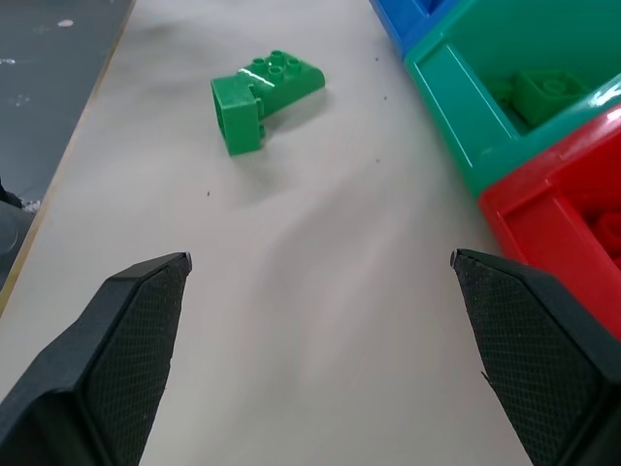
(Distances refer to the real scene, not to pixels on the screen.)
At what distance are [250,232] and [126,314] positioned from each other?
131mm

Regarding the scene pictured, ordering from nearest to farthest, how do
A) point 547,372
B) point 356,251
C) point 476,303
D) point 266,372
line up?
1. point 547,372
2. point 476,303
3. point 266,372
4. point 356,251

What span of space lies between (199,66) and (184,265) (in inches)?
9.84

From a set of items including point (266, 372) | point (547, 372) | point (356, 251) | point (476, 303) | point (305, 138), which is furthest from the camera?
point (305, 138)

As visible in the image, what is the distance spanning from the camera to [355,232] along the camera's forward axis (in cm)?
19.7

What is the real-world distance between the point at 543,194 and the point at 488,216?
0.024m

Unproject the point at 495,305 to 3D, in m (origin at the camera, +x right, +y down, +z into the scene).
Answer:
(0.041, 0.016, 0.082)

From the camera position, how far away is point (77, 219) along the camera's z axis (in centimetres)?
20.3

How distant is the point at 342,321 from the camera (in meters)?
0.165

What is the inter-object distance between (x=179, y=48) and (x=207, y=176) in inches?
6.39

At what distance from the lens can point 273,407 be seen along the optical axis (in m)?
0.140

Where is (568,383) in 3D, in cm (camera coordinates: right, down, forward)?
(4.3, 2.5, 6.1)

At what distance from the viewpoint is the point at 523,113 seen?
24.1cm

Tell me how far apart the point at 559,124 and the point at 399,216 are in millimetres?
81

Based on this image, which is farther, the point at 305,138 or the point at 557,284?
the point at 305,138

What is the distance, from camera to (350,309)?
169 mm

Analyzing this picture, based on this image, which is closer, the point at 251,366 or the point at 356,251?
the point at 251,366

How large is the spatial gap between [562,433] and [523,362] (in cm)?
1.3

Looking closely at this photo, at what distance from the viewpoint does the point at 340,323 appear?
16.4cm

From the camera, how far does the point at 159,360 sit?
0.258 feet

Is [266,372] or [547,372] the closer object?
[547,372]

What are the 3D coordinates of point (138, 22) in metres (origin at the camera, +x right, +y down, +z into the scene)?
(-0.153, -0.191, 0.349)

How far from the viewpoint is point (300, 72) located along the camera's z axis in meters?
0.254
